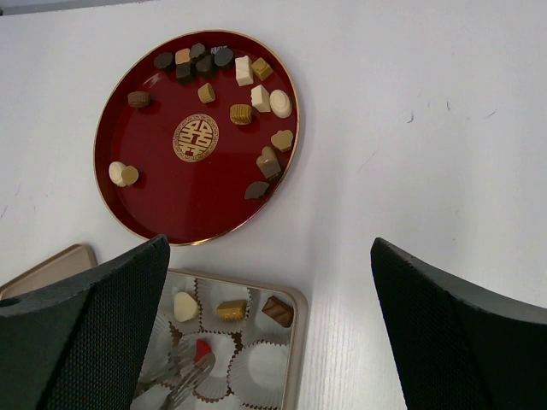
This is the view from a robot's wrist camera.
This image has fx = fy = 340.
1. Are my finger tips less than 0.14 m off from the gold emblem located at (197, 134)? Write 1 for yes and 0 for no.
0
2. Are my finger tips less than 0.4 m off from the red plate located at (192, 202)? Write 1 for yes and 0 for no.
1
